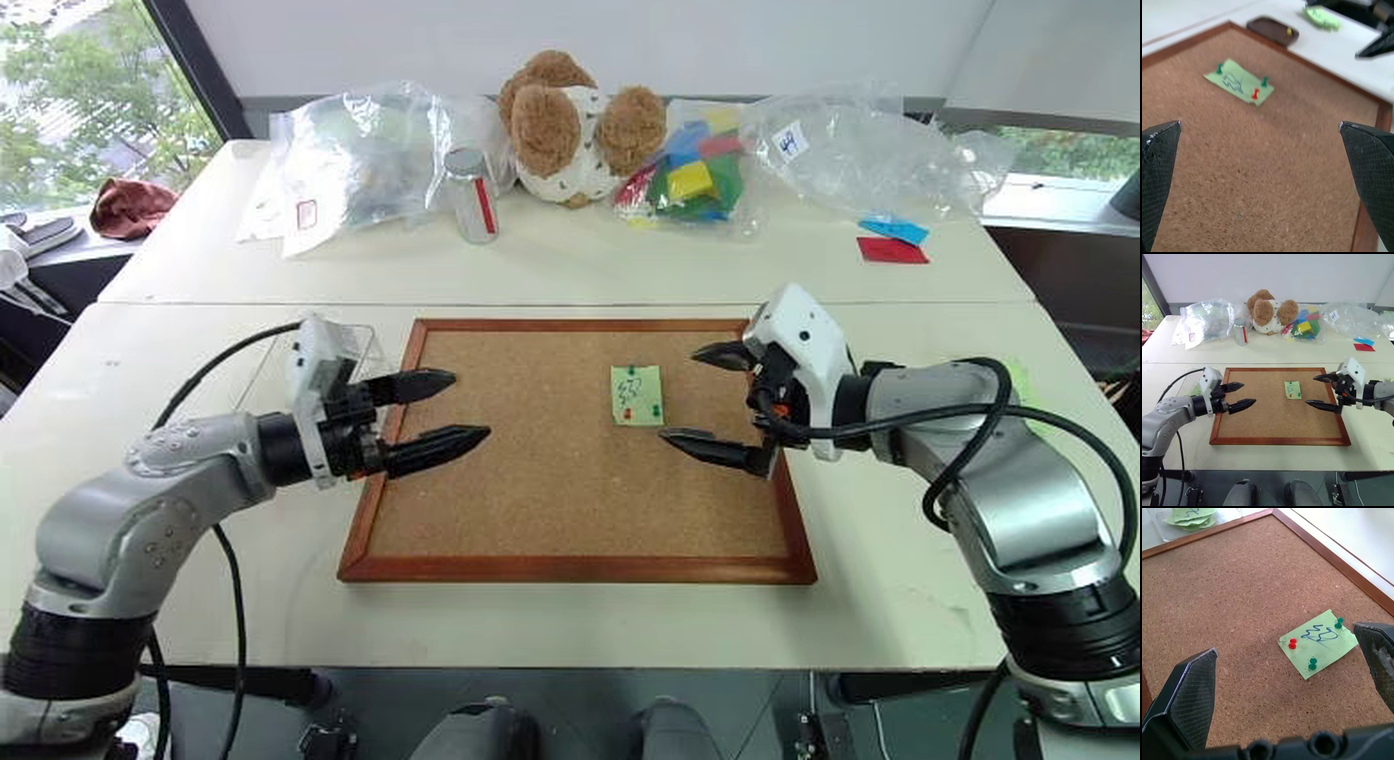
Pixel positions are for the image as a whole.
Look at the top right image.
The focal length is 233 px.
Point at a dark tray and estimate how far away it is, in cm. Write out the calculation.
Pixel: (1265, 29)
Opposite edges: (1251, 20), (1296, 41)
Span in pixels = √((1296 − 1251)² + (41 − 20)²) = 50 px
Actual span ≈ 9.3 cm
Distance = focal length × actual span / span in pixels = 233 × 9.3 / 50 = 43.3 cm
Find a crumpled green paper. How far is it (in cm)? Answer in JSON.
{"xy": [1322, 16], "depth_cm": 56.5}
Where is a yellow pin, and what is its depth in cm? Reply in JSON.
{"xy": [1288, 30], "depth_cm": 44.7}
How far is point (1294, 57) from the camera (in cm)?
36.8
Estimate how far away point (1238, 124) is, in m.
0.236
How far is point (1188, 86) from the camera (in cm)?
25.9
